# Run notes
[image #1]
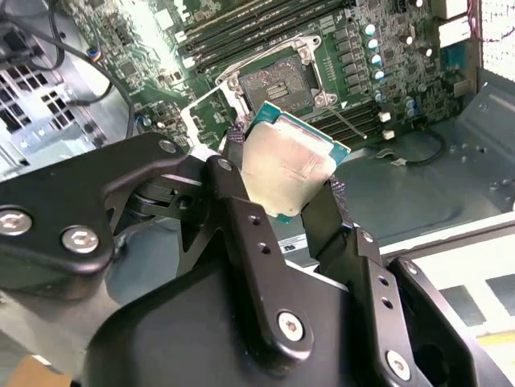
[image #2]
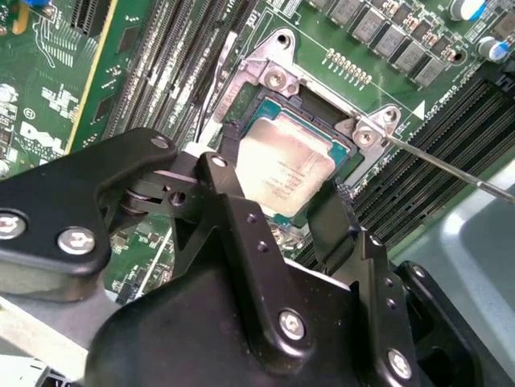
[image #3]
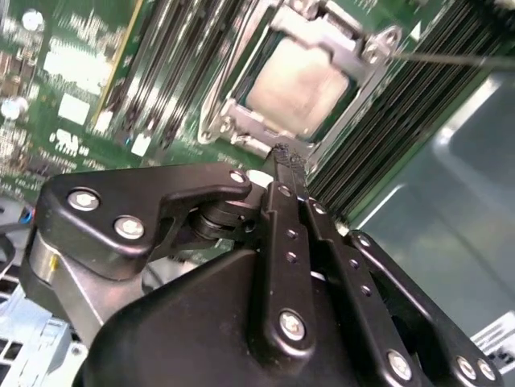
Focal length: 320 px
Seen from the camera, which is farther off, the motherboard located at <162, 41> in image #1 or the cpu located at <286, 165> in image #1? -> motherboard
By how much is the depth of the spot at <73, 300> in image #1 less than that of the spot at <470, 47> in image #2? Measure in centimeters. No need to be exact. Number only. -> 6
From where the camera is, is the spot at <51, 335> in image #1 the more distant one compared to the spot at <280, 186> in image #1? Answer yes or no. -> No.
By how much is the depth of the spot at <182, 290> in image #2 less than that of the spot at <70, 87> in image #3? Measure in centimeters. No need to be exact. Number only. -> 10
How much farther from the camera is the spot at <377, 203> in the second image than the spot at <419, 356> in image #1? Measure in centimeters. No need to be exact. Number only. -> 7
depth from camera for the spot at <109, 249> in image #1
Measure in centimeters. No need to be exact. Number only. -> 6
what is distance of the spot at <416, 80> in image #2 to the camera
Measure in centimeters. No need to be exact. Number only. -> 13
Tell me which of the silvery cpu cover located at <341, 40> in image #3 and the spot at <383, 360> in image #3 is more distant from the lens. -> silvery cpu cover located at <341, 40> in image #3
